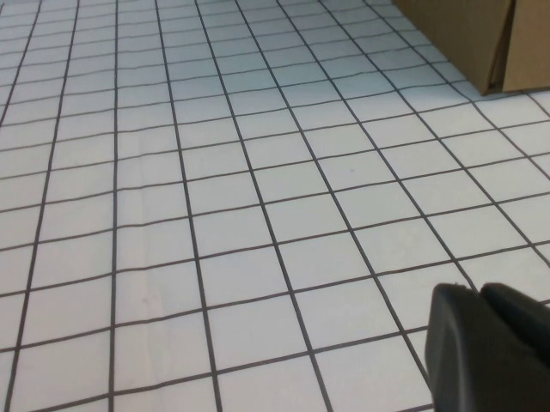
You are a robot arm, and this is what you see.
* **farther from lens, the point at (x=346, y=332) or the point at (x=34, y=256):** The point at (x=34, y=256).
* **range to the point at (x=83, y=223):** 34.0 centimetres.
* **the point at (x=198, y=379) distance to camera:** 24.9 centimetres.
